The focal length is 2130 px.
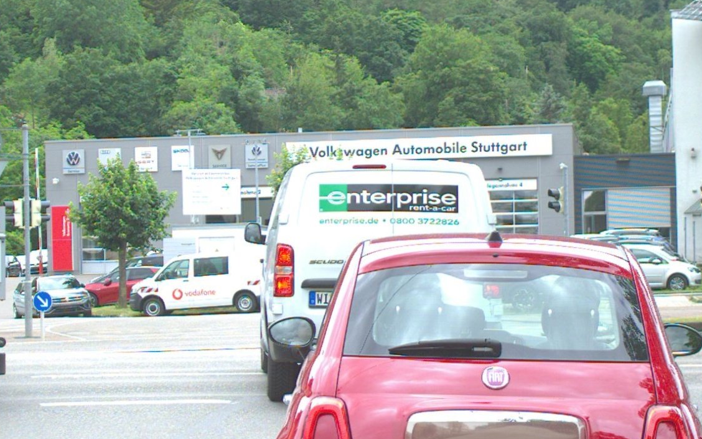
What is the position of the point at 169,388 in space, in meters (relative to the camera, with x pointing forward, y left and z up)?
(18.98, 1.62, -1.50)

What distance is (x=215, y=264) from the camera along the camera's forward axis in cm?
6775

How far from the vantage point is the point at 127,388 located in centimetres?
1882

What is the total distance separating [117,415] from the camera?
16387 mm

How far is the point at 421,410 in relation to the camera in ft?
23.2

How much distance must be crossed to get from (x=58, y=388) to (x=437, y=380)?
40.5 feet

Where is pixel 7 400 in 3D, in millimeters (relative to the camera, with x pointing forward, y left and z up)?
(17812, 2884, -1513)

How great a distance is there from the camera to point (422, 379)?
7154mm

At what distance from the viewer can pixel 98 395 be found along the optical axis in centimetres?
1848

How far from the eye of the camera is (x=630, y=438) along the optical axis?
6969 millimetres

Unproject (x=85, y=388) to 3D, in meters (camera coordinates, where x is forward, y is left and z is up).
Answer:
(18.97, 2.37, -1.50)

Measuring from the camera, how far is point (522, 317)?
7.03 m

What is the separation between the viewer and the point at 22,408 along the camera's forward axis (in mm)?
16801
